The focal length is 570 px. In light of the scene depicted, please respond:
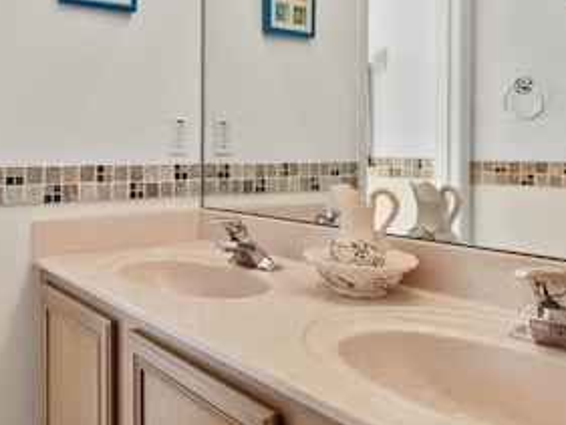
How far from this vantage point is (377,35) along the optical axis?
1437mm

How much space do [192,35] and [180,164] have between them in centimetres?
40

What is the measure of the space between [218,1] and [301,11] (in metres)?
0.29

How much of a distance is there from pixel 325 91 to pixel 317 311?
694 mm

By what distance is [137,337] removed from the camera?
1072mm

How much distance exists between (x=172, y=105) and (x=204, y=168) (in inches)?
9.0

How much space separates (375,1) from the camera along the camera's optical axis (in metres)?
1.43

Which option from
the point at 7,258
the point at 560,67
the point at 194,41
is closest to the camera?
the point at 560,67

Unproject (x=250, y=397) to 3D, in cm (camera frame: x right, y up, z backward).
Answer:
(-5, -26, -85)

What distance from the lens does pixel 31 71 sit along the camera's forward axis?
53.8 inches

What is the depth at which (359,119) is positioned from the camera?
1.49 metres

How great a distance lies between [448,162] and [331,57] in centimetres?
44

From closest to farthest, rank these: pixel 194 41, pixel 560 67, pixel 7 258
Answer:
pixel 560 67 → pixel 7 258 → pixel 194 41

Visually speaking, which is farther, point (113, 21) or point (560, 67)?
point (113, 21)

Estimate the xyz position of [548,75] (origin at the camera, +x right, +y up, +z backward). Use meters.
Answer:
(0.46, 0.25, -1.15)

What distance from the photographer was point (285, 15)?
163 cm

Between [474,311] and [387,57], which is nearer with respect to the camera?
[474,311]

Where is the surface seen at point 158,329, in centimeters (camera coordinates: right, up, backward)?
(-22, -20, -100)

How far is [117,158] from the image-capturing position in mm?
1569

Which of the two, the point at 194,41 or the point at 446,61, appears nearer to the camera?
the point at 446,61

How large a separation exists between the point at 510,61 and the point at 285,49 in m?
0.65

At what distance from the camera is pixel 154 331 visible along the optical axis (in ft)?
3.43

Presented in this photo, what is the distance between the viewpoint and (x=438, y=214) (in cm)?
131
